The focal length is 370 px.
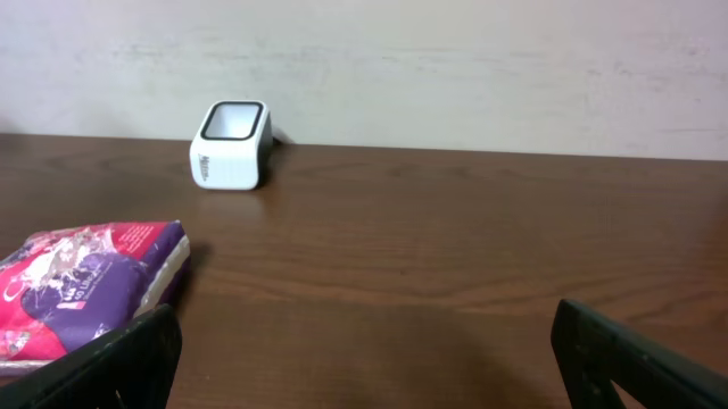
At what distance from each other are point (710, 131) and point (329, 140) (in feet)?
1.92

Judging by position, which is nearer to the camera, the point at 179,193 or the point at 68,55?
the point at 179,193

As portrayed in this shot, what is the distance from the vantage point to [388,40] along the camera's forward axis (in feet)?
1.71

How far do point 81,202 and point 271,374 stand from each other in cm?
36.7

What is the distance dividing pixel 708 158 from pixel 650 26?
247 millimetres

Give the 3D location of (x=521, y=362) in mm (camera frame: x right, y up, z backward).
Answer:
(118, -117, -268)

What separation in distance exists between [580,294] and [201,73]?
0.58 meters

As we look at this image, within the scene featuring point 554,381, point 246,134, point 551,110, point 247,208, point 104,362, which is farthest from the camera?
point 551,110

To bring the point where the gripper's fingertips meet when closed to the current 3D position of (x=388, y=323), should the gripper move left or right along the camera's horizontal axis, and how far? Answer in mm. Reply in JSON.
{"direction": "right", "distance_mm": 23}

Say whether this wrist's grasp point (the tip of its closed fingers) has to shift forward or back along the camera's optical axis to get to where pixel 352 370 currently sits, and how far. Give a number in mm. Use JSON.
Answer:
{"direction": "forward", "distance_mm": 169}

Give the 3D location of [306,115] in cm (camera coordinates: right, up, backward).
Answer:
(-8.6, 14.0, -59.0)

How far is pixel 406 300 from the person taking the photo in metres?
0.32

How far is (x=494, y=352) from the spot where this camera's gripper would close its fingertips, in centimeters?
22.1

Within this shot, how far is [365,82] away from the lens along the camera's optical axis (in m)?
0.56

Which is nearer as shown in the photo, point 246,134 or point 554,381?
point 554,381

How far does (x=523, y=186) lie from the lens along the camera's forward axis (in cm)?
49.6

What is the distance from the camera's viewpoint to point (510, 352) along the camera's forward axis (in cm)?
27.6

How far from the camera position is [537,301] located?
32.0 centimetres

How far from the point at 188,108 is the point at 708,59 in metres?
0.77

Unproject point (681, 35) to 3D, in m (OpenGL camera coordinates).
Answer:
(0.434, 0.226, -0.494)

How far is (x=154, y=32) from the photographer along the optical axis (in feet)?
1.78

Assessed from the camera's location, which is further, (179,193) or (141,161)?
(141,161)

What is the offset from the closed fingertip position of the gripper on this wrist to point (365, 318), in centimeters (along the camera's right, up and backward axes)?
(0.4, -6.1, -21.0)

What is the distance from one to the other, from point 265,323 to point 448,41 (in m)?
0.44

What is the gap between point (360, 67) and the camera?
545 millimetres

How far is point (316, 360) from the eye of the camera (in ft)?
0.89

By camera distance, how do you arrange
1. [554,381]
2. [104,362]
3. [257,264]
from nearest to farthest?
[104,362]
[554,381]
[257,264]
